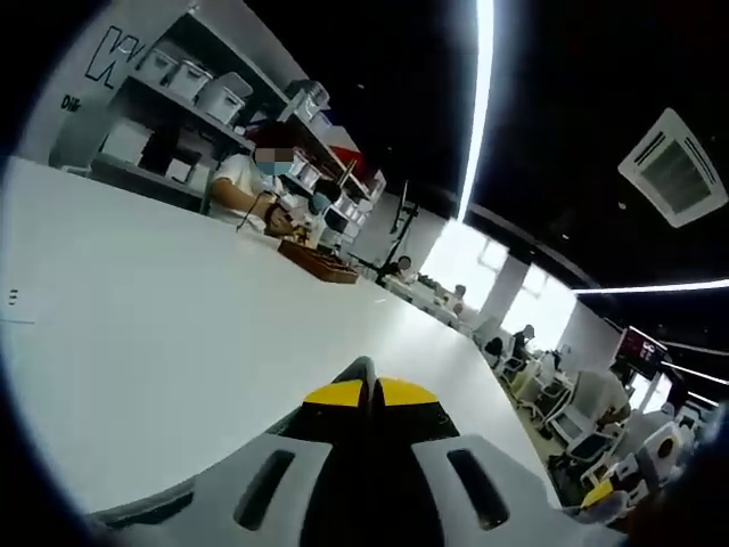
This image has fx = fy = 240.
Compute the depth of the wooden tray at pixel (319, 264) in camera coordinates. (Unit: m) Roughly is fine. 0.84 meters
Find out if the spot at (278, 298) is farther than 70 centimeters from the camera No
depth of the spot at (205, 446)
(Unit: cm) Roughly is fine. 10 centimeters
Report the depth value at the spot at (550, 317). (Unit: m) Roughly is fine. 4.75 meters
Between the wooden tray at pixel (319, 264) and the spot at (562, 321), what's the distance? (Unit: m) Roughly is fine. 6.50 meters
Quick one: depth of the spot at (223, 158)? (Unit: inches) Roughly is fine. 81 inches
